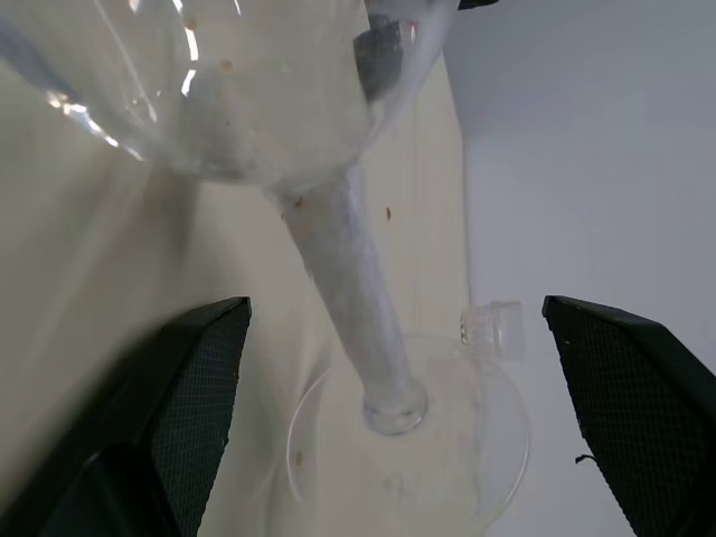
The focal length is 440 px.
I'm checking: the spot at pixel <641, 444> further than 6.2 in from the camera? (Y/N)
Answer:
N
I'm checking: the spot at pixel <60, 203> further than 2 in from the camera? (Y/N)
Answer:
Y
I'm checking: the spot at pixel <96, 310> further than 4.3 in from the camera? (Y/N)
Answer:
N
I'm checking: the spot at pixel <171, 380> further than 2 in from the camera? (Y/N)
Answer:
Y
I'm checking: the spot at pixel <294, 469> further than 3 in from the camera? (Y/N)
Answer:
Y
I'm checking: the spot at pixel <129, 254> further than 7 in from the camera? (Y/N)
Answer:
N
